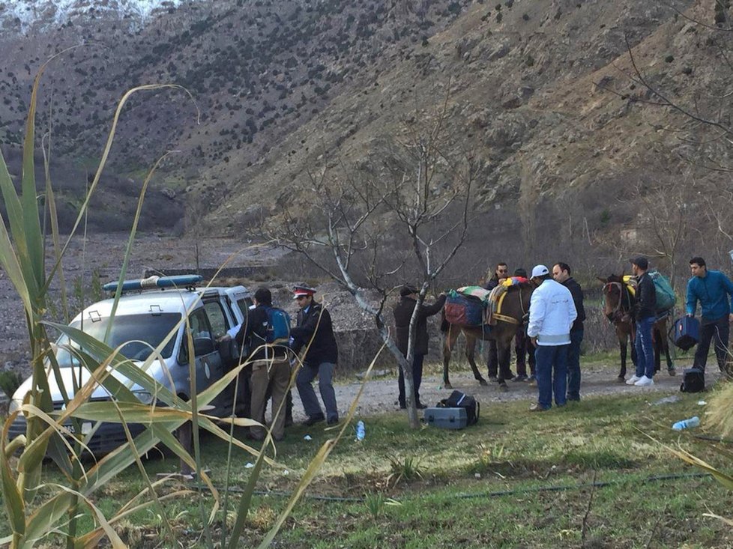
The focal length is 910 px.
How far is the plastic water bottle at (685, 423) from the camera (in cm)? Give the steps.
Edges: (671, 428), (700, 420)
Physical size ≈ 28.6 cm
Apparent size = √((700 - 671)² + (428 - 420)²) = 30 px
Depth = focal length · physical size / apparent size = 910 · 28.6 / 30 = 867.5 cm
